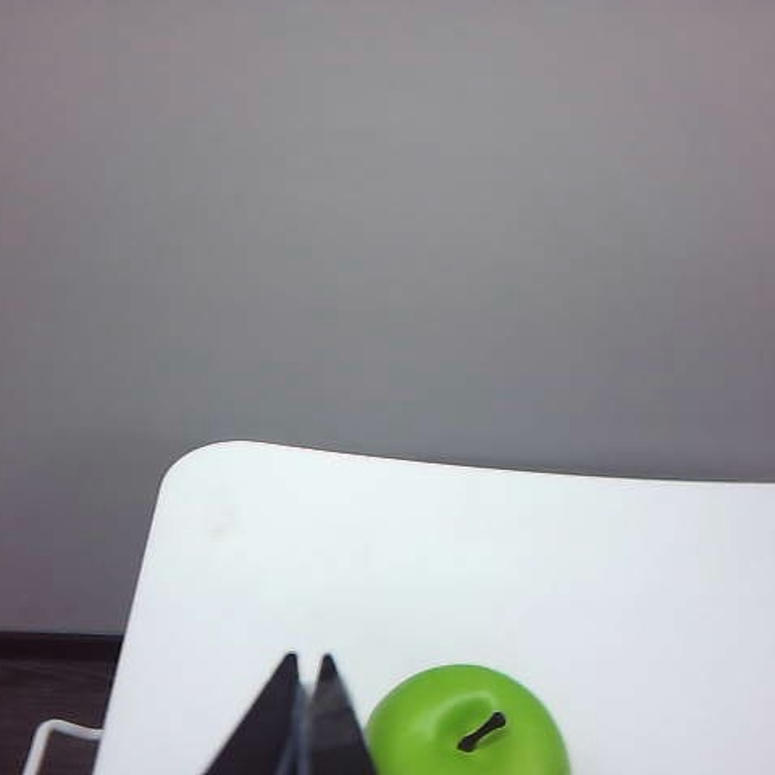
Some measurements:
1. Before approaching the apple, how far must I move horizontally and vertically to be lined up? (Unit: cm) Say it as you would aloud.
four centimetres right, sixteen centimetres down
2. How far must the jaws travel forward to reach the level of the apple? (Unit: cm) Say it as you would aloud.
eleven centimetres
